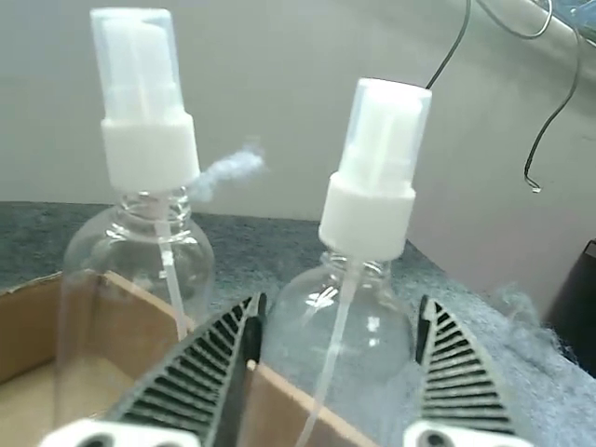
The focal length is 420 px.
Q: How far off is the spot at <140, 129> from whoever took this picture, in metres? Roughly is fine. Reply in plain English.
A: In this image, the depth of the spot at <140, 129> is roughly 0.10 m.
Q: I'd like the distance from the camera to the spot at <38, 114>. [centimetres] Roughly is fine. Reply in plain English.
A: Along the camera's viewing axis, the spot at <38, 114> is 29 cm out.
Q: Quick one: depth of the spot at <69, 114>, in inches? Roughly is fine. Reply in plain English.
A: The z-distance from the camera to the spot at <69, 114> is 12 in.
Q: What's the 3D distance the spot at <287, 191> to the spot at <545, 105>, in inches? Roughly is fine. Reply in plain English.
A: Taking depth into account, the spot at <287, 191> and the spot at <545, 105> are 13 in apart.
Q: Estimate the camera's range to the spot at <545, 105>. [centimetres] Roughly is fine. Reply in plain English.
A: Along the camera's viewing axis, the spot at <545, 105> is 51 cm out.
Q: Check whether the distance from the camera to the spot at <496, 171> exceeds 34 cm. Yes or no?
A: yes
